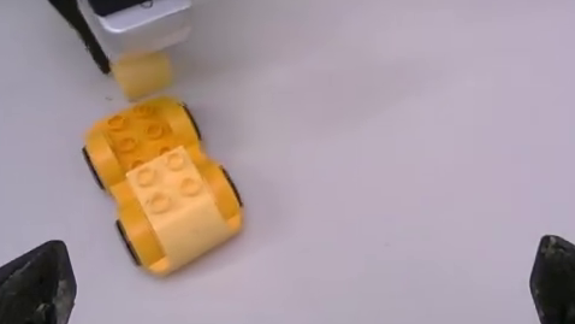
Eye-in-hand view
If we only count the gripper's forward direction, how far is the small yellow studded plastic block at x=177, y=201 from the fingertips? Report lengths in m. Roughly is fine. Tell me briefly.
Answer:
0.11 metres along the approach axis.
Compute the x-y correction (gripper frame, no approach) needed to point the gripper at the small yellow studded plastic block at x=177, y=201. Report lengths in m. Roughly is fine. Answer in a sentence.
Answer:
Aligning the claw with the small yellow studded plastic block at x=177, y=201 in the gripper frame takes 0.06 metres to the left and 0.07 metres down.
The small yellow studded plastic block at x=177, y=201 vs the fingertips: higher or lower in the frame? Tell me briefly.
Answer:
The small yellow studded plastic block at x=177, y=201 is higher in the frame.
